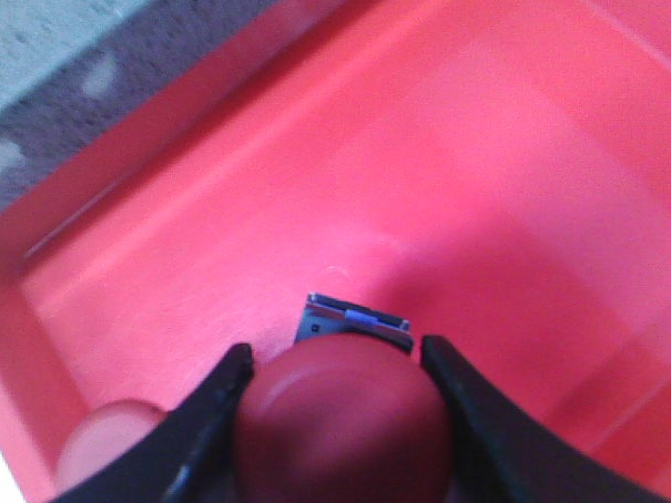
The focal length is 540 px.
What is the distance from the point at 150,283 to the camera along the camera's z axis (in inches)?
9.76

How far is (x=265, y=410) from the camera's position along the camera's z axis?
88 millimetres

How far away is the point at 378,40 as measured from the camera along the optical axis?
0.259 metres

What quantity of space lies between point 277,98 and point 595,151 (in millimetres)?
143

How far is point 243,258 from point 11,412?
106 millimetres

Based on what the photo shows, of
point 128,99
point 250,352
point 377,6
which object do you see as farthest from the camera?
point 377,6

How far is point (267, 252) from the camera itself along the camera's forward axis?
0.243 metres

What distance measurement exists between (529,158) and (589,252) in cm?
4.6

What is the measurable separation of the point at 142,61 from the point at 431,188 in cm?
12.6

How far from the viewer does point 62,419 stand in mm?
225

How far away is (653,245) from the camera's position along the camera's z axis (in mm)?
218

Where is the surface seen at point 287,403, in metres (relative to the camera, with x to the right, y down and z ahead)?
(-0.008, 0.024, 0.088)

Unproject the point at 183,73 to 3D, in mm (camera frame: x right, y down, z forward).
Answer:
(-61, -72, 219)

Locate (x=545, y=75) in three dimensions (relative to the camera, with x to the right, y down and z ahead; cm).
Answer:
(9.3, -7.8, 24.2)

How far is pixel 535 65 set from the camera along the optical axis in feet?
0.801

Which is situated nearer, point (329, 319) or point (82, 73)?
point (329, 319)

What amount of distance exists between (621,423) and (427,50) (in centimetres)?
17.6

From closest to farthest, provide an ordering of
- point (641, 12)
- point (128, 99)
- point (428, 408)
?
point (428, 408) < point (128, 99) < point (641, 12)

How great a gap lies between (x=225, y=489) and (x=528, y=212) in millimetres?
182

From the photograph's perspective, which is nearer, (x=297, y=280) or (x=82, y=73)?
(x=82, y=73)

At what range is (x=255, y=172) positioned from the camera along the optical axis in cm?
25.3

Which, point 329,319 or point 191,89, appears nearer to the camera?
point 329,319

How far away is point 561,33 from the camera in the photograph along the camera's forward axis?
24.6 centimetres
